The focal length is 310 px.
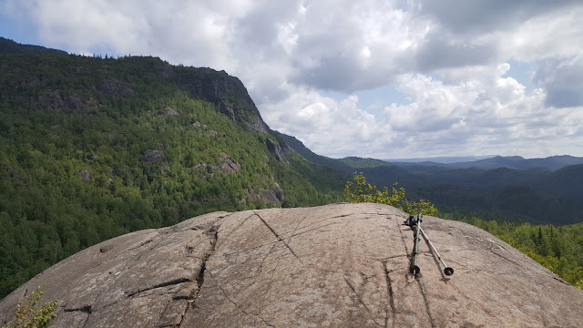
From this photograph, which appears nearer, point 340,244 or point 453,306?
point 453,306

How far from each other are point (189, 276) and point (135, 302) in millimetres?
1440

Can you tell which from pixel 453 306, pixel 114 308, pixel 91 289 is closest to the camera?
pixel 453 306

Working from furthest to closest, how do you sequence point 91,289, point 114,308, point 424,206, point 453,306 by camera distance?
point 424,206, point 91,289, point 114,308, point 453,306

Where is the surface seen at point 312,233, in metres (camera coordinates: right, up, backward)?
(0.67, -2.18, -9.70)

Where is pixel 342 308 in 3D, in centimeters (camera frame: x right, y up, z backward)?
(106, -299, -642)

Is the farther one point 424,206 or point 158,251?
point 424,206

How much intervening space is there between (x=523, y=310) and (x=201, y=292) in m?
7.28

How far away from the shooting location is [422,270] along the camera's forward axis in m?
7.33

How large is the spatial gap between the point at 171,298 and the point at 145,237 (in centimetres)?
641

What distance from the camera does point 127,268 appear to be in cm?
1030

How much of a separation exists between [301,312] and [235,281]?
93.6 inches

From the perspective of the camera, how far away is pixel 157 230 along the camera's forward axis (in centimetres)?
1524

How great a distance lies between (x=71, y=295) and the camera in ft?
32.3

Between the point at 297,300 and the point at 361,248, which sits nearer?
the point at 297,300

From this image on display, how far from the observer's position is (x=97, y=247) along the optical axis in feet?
47.1

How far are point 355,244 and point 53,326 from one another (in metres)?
8.70

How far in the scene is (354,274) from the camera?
7.34 meters

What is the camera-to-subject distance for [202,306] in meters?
7.55

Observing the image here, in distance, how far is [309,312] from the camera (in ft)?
21.1

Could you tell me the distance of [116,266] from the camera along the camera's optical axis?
10836mm

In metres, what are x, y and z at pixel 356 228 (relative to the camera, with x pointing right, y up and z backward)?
(2.01, -1.98, -9.58)

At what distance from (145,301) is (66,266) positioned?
770 cm
